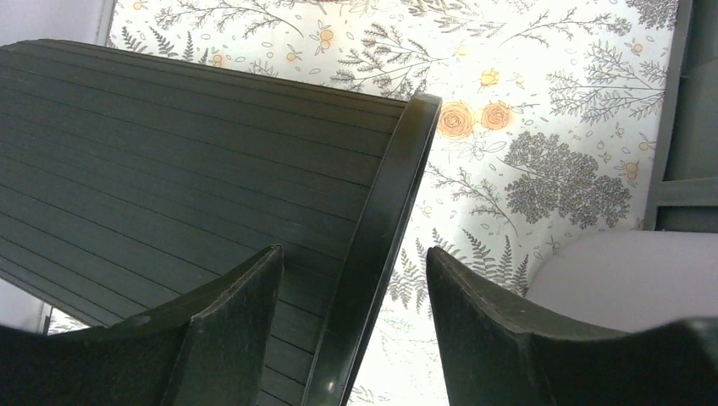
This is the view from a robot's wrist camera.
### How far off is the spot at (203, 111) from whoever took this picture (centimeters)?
18.3

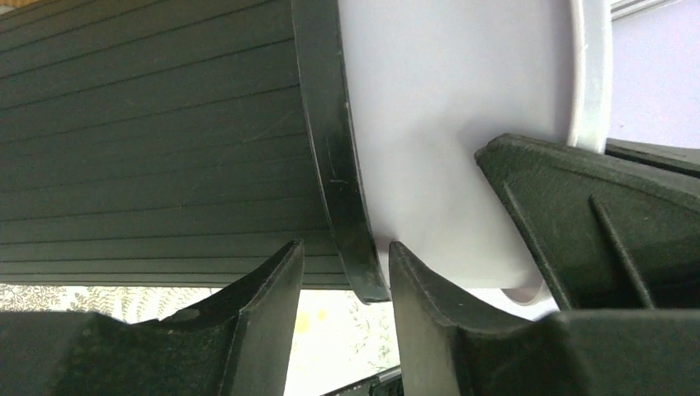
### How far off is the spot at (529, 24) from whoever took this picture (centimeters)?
9.9

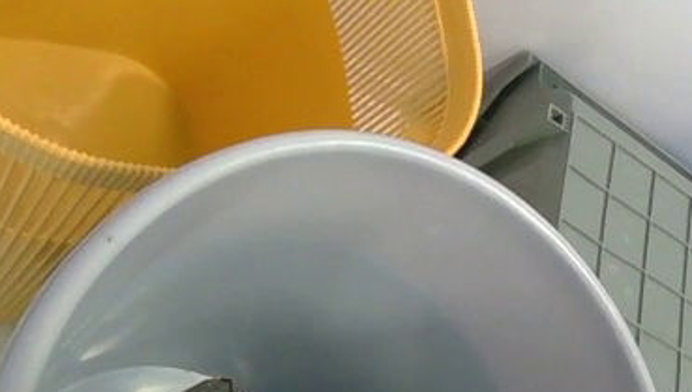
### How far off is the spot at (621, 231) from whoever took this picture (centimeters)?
62.7

